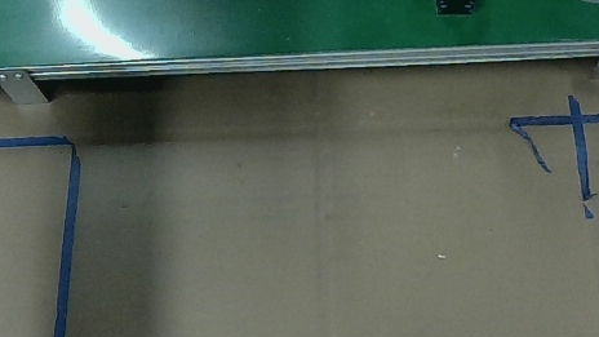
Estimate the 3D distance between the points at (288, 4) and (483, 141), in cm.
23.0
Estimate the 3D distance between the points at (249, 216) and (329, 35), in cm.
18.6
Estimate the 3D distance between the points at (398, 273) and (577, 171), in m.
0.200
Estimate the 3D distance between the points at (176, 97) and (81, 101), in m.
0.096
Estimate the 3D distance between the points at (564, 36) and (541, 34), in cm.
2.2
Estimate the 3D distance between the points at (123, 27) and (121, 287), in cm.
24.6
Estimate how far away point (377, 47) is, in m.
0.844
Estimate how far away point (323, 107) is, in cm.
89.7
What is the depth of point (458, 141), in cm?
87.3
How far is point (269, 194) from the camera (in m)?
0.862
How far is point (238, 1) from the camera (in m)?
0.870
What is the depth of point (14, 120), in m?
0.908
